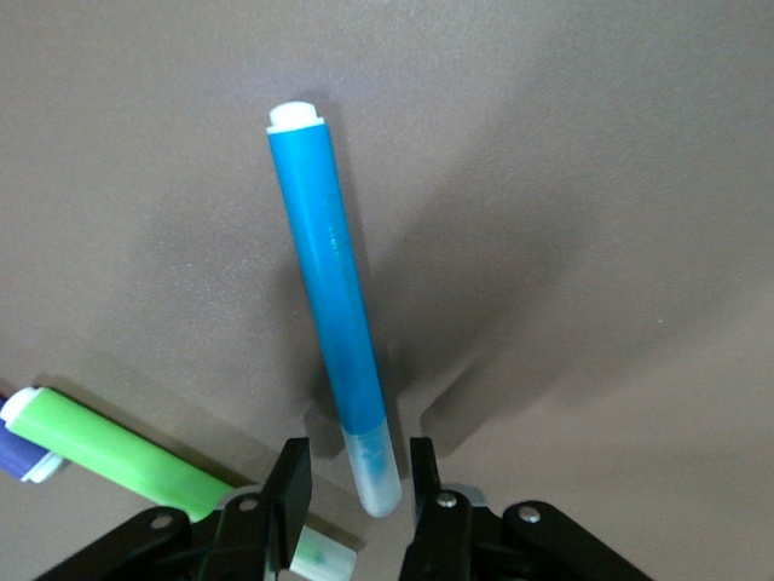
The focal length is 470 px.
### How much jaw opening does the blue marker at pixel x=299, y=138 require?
Approximately 0.015 m.

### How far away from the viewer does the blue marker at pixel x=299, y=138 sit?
Approximately 0.115 m.

